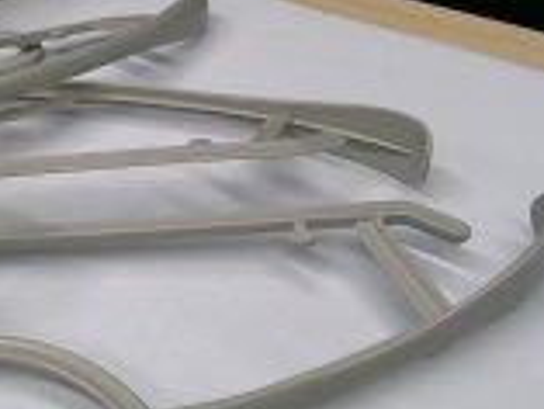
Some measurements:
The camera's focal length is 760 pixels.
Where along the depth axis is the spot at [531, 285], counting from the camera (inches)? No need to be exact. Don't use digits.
Eleven inches
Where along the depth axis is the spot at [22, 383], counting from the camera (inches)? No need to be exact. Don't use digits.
Nine inches
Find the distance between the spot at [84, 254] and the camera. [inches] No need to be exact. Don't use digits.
Eleven inches
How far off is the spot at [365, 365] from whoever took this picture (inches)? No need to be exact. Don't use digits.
Ten inches
